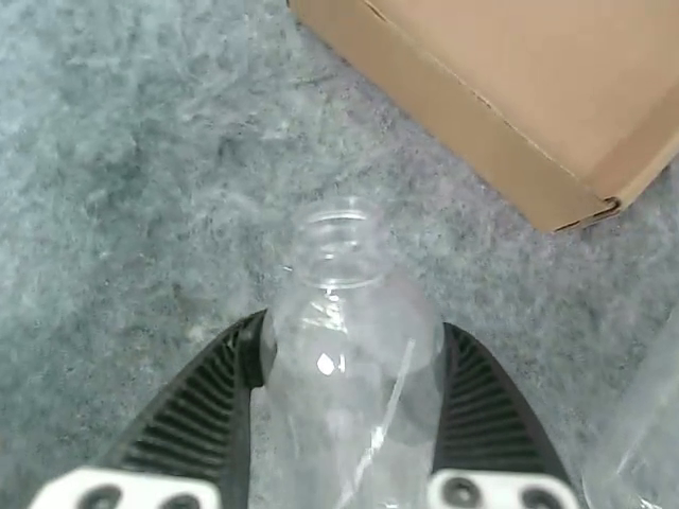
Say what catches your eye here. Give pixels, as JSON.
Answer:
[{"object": "clear uncapped bottle", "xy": [354, 370]}]

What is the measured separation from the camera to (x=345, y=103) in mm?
211

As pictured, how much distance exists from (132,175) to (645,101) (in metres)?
0.225

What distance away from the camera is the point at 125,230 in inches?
8.19

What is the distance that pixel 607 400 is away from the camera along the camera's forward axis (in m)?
0.198

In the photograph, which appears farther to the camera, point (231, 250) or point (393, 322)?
point (231, 250)

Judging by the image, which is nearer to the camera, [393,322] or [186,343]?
[393,322]

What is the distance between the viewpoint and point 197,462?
8.4 cm

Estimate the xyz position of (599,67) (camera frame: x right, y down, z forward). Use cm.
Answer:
(10.9, -8.2, 20.9)

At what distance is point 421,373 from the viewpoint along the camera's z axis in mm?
115

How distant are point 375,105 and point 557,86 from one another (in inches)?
3.12

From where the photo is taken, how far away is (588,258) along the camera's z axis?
20.3 centimetres

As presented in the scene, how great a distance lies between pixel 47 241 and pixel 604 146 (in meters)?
0.244

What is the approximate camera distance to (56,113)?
21.3 centimetres

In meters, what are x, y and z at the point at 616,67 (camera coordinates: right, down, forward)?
(0.117, -0.082, 0.209)

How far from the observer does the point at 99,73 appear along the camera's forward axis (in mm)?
214

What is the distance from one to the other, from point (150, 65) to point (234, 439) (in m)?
0.184
